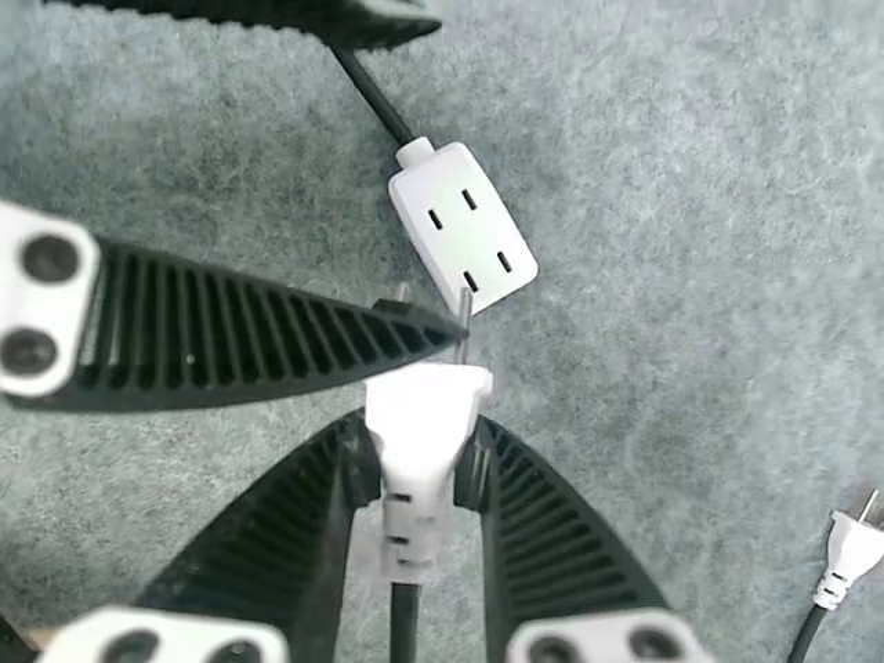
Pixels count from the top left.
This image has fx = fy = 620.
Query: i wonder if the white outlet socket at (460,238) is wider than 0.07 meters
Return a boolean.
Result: false
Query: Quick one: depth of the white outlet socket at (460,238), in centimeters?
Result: 20.0 centimeters
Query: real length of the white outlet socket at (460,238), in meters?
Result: 0.059 meters
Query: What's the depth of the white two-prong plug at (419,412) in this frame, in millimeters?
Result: 125 millimeters
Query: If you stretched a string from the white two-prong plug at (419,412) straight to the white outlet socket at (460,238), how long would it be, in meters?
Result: 0.088 meters
